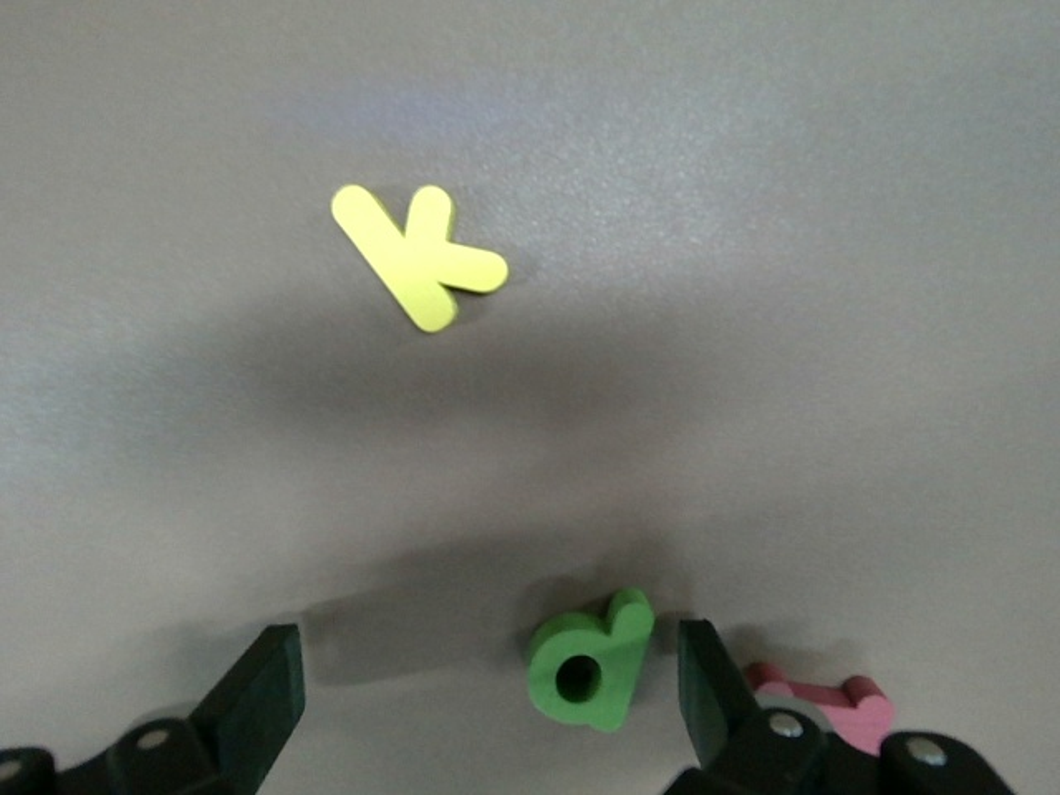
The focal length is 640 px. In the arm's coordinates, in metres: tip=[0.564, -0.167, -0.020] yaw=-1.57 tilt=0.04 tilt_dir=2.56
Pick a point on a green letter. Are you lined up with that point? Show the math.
Green letter: at (592, 664)
Going straight down, the gripper lands at: (491, 633)
Gap right in the image: about 0.024 m
Gap up in the image: about 0.001 m
Image right, in the arm's axes = (cos(yaw), sin(yaw)) = (cos(-1.57), sin(-1.57)) = (0.001, -1.000)
Image up, in the arm's axes = (-sin(yaw), cos(yaw)) = (1.000, 0.001)
Move = gap right * image right + gap up * image up = 0.024 * (0.001, -1.000) + 0.001 * (1.000, 0.001) = (0.001, -0.024) m
Goal = tip + move = (0.564, -0.167) + (0.001, -0.024) = (0.565, -0.191) m
Length of the move = sqrt(0.001^2 + (-0.024)^2) = 0.024 m
Lined up (within 0.02 m)? 0.024 >= 0.02, so no
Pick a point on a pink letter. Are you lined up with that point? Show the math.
Pink letter: at (820, 704)
Going straight down, the gripper lands at: (491, 633)
Gap right in the image: about 0.075 m
Gap up in the image: about -0.007 m
Image right, in the arm's axes = (cos(yaw), sin(yaw)) = (cos(-1.57), sin(-1.57)) = (0.001, -1.000)
Image up, in the arm's axes = (-sin(yaw), cos(yaw)) = (1.000, 0.001)
Move = gap right * image right + gap up * image up = 0.075 * (0.001, -1.000) + (-0.007) * (1.000, 0.001) = (-0.007, -0.075) m
Goal = tip + move = (0.564, -0.167) + (-0.007, -0.075) = (0.557, -0.242) m
Length of the move = sqrt((-0.007)^2 + (-0.075)^2) = 0.075 m
Lined up (within 0.02 m)? 0.075 >= 0.02, so no
